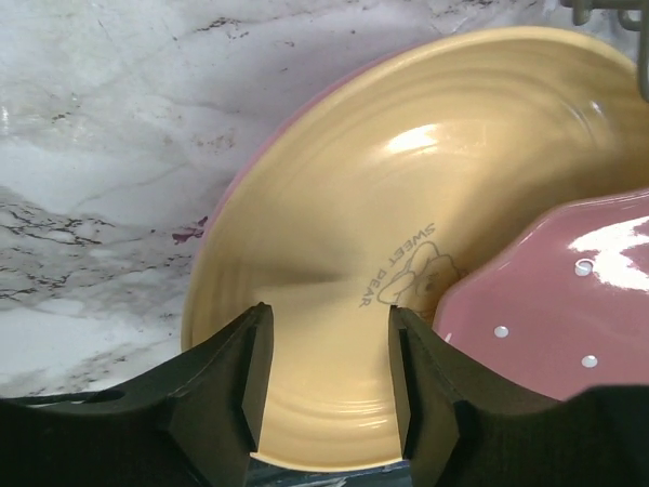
The gap between the jaw tips and the pink plate near (582, 306) is about 9.9 centimetres.
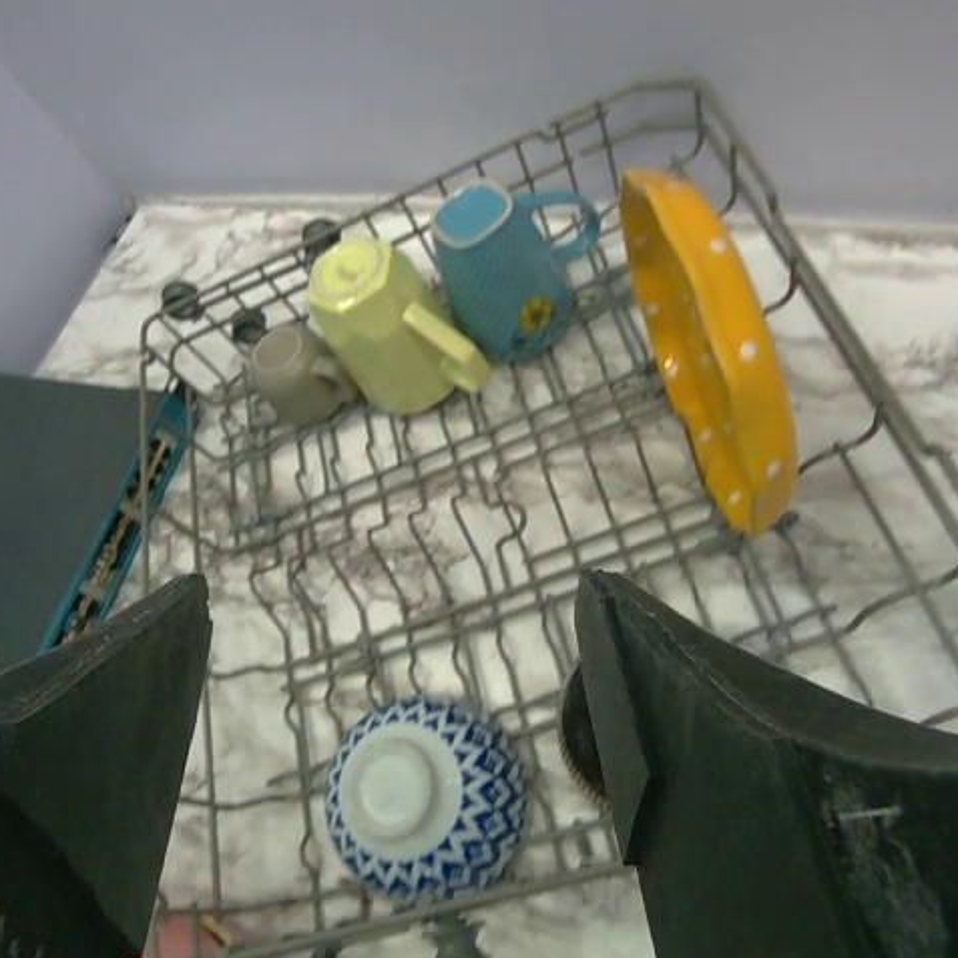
The gap between the jaw tips and the orange white-dotted plate near (709, 332) is about 22.1 centimetres.
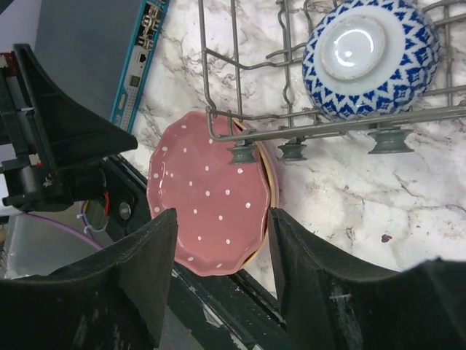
The gap between the jaw tips and the pink plate near (220, 200) is about 19.2 centimetres.
